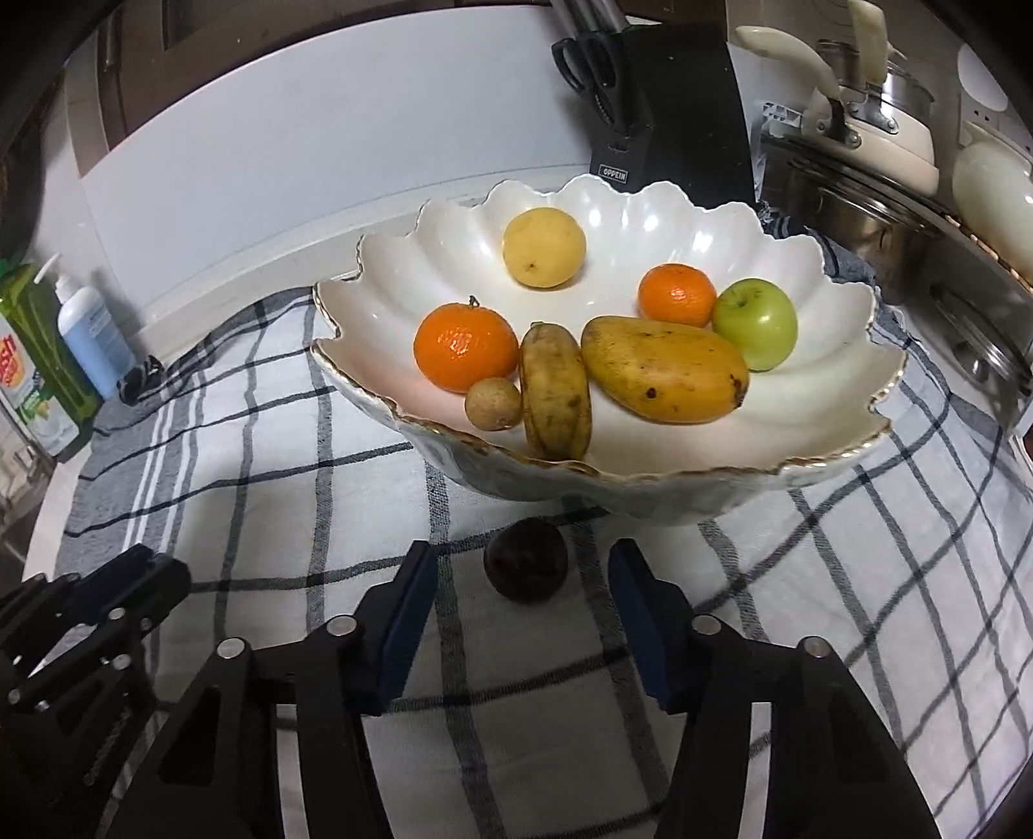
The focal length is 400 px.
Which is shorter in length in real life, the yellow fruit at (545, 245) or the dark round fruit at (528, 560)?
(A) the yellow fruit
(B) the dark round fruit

B

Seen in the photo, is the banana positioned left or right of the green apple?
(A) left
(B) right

A

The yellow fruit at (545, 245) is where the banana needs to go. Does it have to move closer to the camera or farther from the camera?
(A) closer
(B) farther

B

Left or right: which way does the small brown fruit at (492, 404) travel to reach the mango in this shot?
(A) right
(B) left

A

